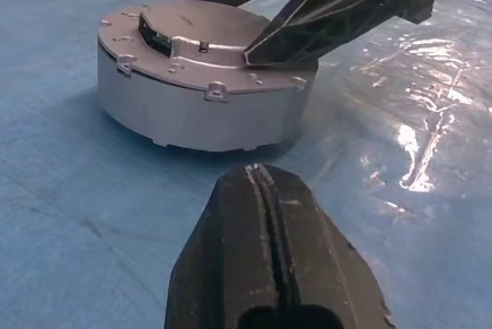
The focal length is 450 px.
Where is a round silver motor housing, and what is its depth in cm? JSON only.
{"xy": [177, 84], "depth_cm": 15.1}
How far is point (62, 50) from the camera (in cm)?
24.5
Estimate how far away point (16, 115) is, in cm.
18.4
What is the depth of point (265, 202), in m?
0.079
